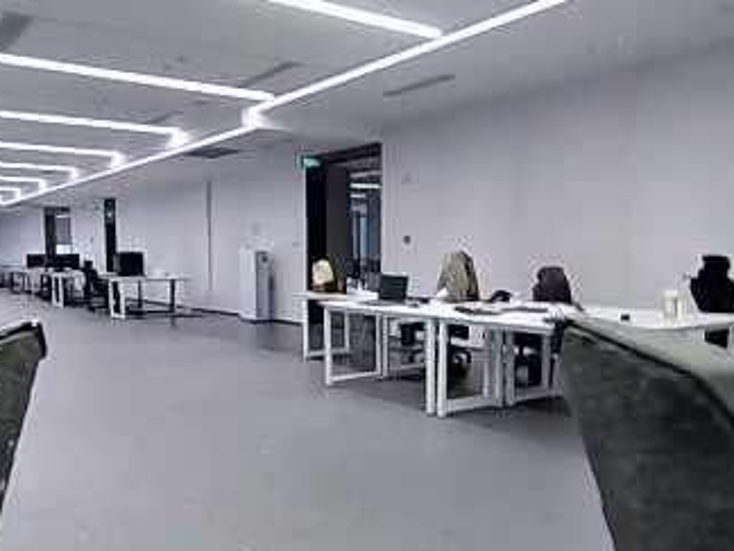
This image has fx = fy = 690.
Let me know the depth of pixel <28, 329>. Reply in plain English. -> Measured from the camera, pixel <28, 329> is 92 mm away.
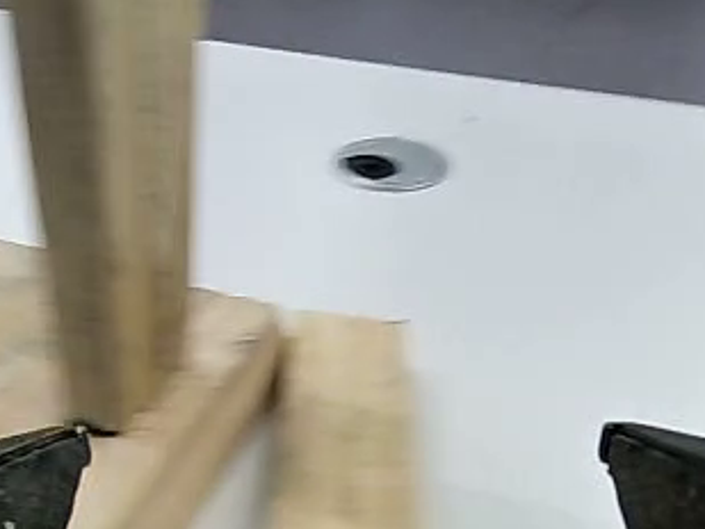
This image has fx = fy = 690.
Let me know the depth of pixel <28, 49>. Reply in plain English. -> Measured from the camera, pixel <28, 49> is 123 mm away.
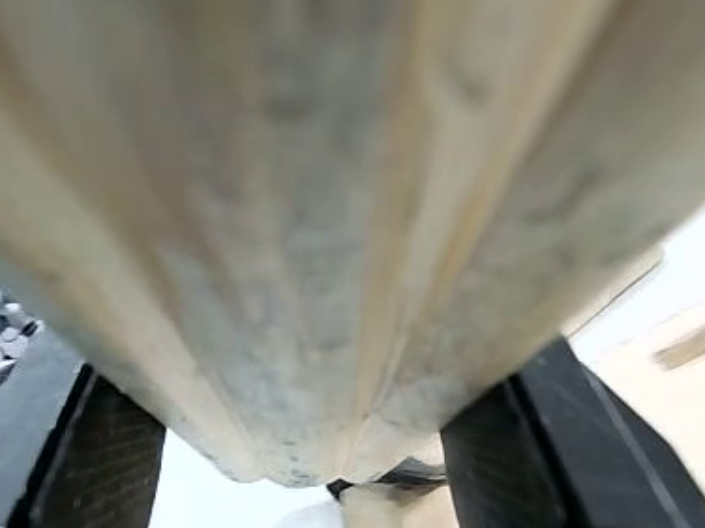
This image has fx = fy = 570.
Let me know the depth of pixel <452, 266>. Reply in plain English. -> Measured from the camera, pixel <452, 266> is 60 mm away.
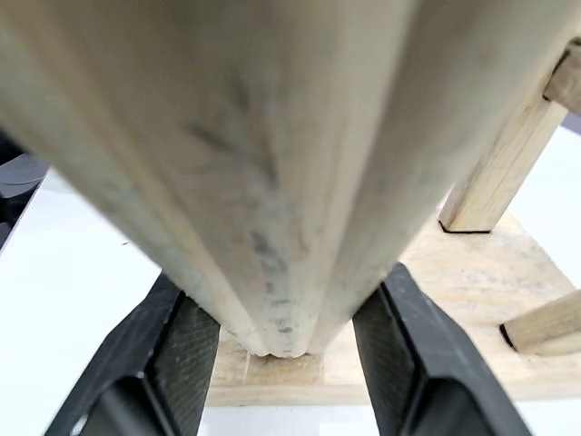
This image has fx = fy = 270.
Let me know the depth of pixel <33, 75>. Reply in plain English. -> Measured from the camera, pixel <33, 75> is 32 mm away.
